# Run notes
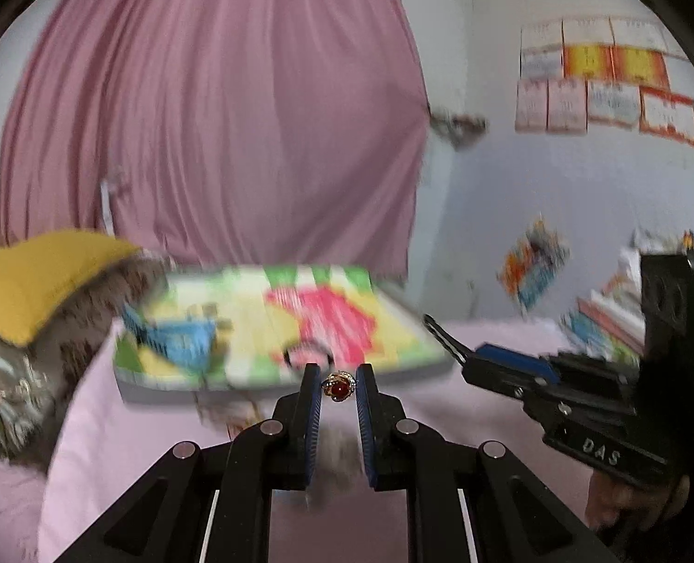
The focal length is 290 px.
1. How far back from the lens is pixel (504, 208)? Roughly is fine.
1.15 meters
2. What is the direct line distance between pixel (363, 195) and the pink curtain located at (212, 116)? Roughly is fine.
0.81 meters
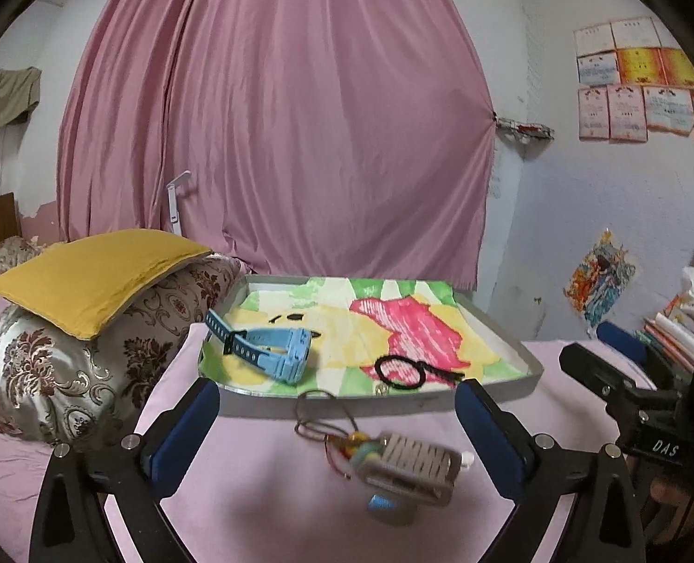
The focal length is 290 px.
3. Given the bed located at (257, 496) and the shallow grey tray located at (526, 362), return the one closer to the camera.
the bed
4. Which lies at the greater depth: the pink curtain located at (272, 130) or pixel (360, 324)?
the pink curtain located at (272, 130)
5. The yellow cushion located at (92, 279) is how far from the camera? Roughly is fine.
0.35 meters
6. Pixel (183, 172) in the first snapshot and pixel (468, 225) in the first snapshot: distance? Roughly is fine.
1.41 meters
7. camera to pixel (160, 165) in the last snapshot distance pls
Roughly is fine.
1.07 meters
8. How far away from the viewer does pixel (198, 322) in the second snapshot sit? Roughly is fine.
0.66 meters
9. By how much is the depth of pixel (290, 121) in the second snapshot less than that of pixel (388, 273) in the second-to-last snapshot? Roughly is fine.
0.47 meters
